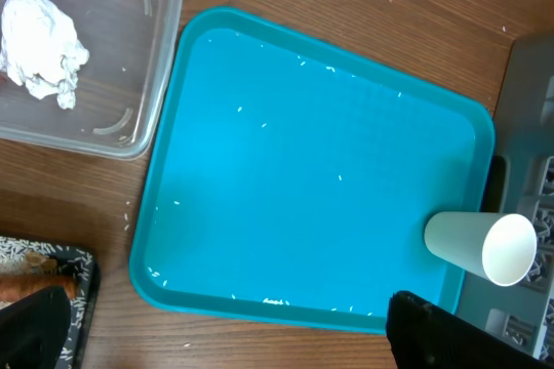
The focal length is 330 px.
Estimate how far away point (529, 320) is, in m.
0.35
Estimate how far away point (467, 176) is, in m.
0.43
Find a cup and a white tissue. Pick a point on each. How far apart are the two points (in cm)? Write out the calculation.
Cup: at (485, 241), depth ≈ 33.5 cm
White tissue: at (42, 56), depth ≈ 25.7 cm
Gap across the image ≈ 43.5 cm
Depth gap = 33.5 − 25.7 = 7.8 cm
Distance = √(gap across the image² + depth gap²) = √(43.5² + 7.8²) = 44.2 cm
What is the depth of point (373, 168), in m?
0.39
